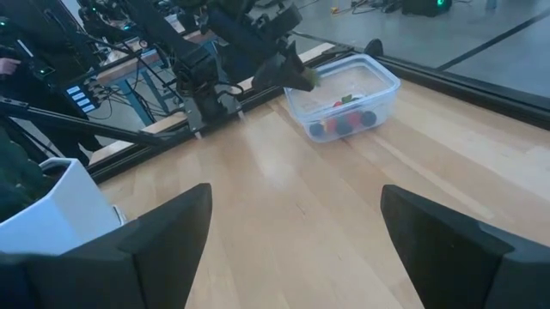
Fingertips to the white pot near (71,215), what's the distance? Measure in inches. Just the number. 14.9
